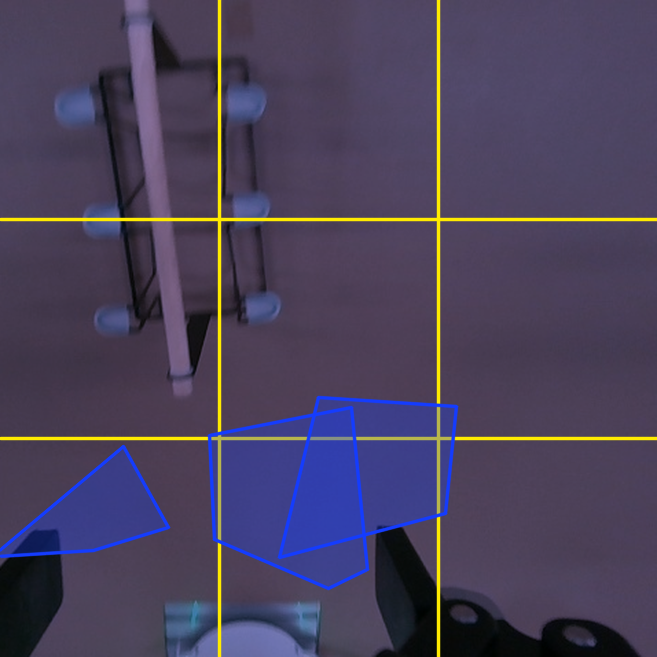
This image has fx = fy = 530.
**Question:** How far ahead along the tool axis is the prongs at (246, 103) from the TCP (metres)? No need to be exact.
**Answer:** The prongs at (246, 103): 0.20 metres.

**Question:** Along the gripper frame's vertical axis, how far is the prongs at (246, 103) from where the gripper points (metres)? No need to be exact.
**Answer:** The prongs at (246, 103) is 0.20 metres up.

